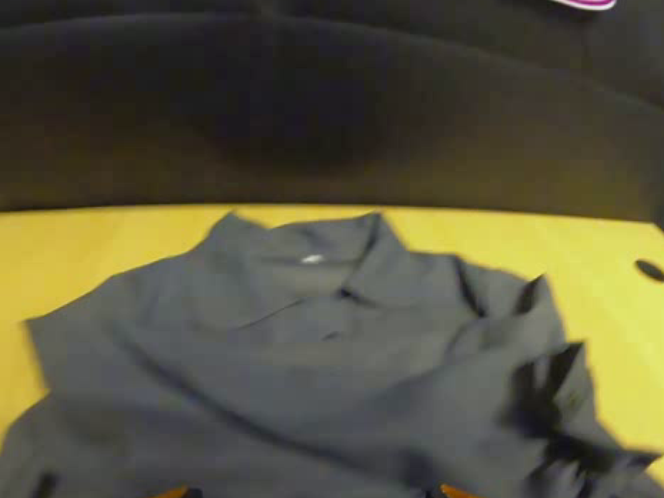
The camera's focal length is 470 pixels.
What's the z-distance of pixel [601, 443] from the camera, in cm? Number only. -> 20
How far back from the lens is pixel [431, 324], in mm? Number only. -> 367
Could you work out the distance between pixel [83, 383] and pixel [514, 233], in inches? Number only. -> 19
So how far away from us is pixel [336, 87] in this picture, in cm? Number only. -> 39
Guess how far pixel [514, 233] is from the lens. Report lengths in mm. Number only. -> 524
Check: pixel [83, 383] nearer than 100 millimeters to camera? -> no
